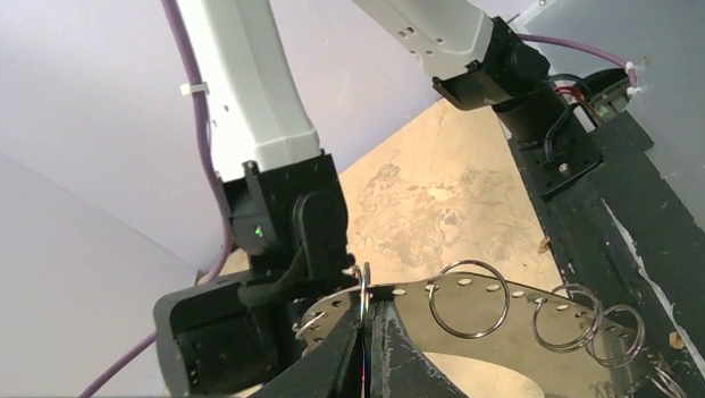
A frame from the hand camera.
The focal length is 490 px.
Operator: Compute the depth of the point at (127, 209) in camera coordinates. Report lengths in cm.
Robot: About 101.6 centimeters.
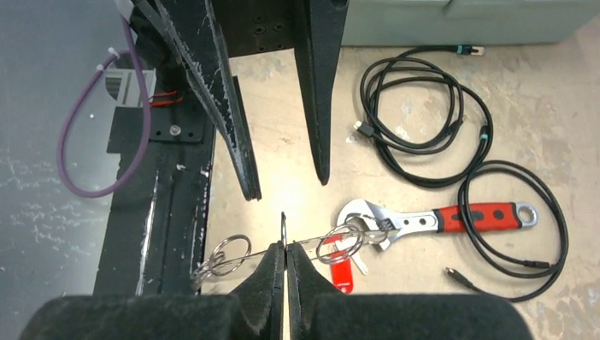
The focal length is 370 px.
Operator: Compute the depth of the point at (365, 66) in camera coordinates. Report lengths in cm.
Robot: About 54.1 centimeters.
